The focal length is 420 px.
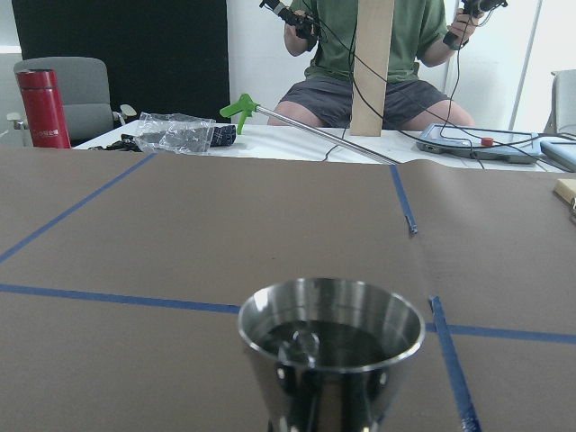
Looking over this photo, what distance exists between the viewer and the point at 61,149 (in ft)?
2.42

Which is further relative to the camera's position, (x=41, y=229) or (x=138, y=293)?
(x=41, y=229)

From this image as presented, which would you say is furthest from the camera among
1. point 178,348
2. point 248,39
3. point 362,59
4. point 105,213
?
point 248,39

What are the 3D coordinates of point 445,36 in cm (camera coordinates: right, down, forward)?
(50.2, -58.0, 133.2)

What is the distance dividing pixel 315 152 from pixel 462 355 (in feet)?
2.79

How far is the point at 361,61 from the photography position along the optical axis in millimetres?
1180

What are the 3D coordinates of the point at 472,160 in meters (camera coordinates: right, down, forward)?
(0.461, -0.145, 1.051)

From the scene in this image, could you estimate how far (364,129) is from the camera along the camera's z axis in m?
1.25

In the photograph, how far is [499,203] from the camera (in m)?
0.54

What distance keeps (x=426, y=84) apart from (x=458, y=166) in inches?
24.07

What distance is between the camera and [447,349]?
297 mm

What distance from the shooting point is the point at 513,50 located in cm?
232.3

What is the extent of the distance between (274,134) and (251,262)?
915 millimetres

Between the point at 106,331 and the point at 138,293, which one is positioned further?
the point at 138,293

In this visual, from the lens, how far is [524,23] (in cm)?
226.3

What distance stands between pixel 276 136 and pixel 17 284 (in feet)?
3.13

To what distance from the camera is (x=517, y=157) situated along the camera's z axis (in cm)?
101.9
